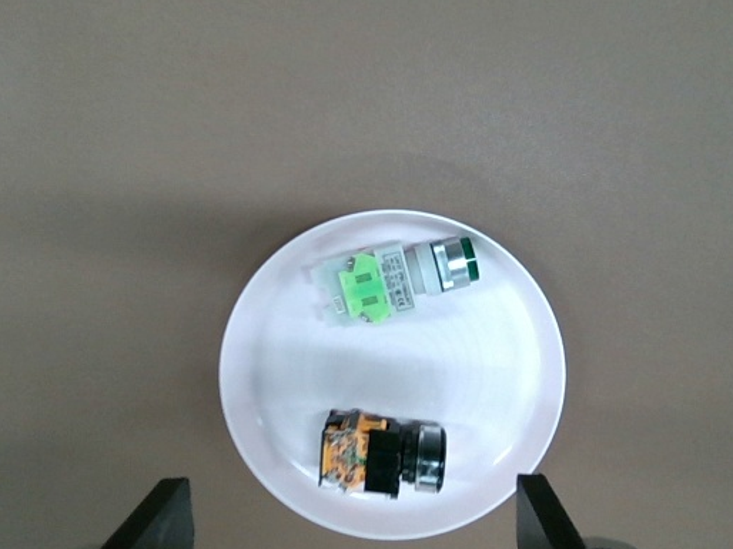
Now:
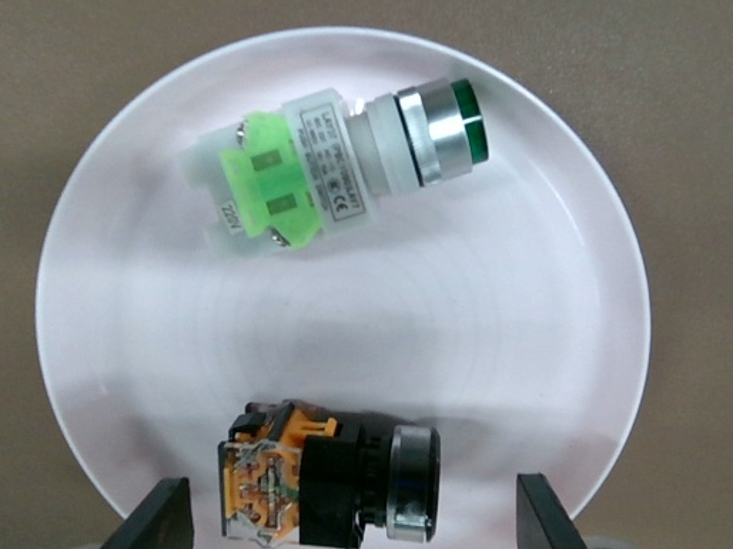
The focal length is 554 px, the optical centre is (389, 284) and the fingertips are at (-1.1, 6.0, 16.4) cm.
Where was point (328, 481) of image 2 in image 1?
[383, 454]
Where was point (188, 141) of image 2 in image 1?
[311, 259]
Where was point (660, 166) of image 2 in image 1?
[574, 282]
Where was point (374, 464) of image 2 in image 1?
[408, 446]
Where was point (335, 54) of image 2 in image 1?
[398, 219]
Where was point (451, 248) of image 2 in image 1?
[456, 324]
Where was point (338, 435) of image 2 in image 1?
[388, 429]
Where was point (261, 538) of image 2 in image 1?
[341, 488]
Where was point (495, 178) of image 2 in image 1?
[483, 287]
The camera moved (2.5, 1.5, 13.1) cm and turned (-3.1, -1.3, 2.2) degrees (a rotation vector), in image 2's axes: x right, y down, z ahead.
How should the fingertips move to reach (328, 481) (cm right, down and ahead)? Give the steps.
Match in image 1: (383, 454)
Lens distortion: small
With the camera's turn undone = (383, 454) rotated by (3.1, 1.3, -2.2) degrees = (401, 422)
Disparity in x = 401 - 328 = 73 px
Pixels from centre = 401 - 389 = 12 px
Depth = (focal length * move right - pixels from centre * move ahead) / disparity = (554 * 2.5 - 12 * 13.1) / 73 = (1385 - 157.2) / 73 = 1227.8 / 73 = 16.8 cm
Right of the camera = (x - centre x) * depth / focal length = (328 - 389) * 16.8 / 554 = -1.8 cm
Down from the camera = (y - centre y) * depth / focal length = (481 - 284) * 16.8 / 554 = 6.0 cm
From the fingertips = (right, down, depth) - fingertips = (-1.8, 6.0, 16.8) - (-1.1, 6.0, 16.4) = (-0.7, 0.0, 0.4) cm
Is that point where the fingertips would close? yes
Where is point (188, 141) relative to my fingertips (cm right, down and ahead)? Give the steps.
Match in image 1: (311, 259)
Lens distortion: small
With the camera's turn undone = (311, 259) rotated by (3.1, 1.3, -2.2) degrees = (322, 232)
Disparity in x = 322 - 188 = 134 px
Pixels from centre = 322 - 389 = -67 px
Depth = (focal length * move right - pixels from centre * move ahead) / disparity = (554 * 2.5 - (-67) * 13.1) / 134 = (1385 - (-877.7)) / 134 = 2262.7 / 134 = 16.9 cm
Right of the camera = (x - centre x) * depth / focal length = (188 - 389) * 16.9 / 554 = -6.1 cm
Down from the camera = (y - centre y) * depth / focal length = (141 - 284) * 16.9 / 554 = -4.4 cm
From the fingertips = (right, down, depth) - fingertips = (-6.1, -4.4, 16.9) - (-1.1, 6.0, 16.4) = (-5.0, -10.4, 0.5) cm
Is that point where the fingertips would close? no
